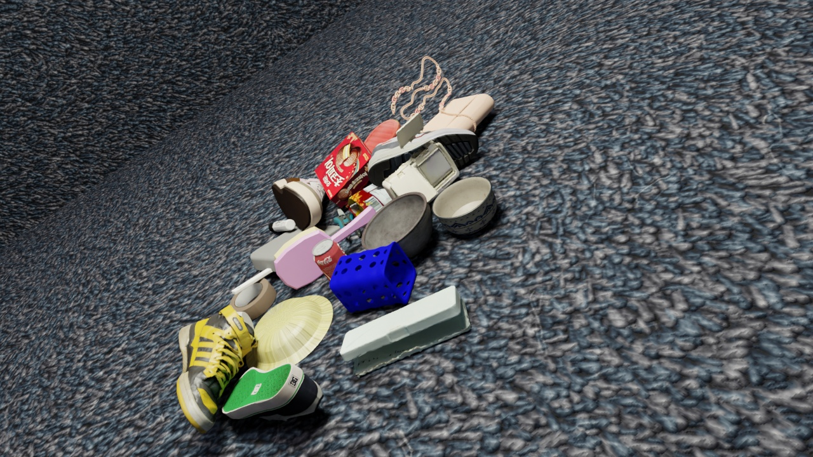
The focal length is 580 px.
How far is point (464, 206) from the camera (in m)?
1.01
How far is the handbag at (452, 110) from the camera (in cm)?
129.2
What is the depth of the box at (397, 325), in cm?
88.6
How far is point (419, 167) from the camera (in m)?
1.08
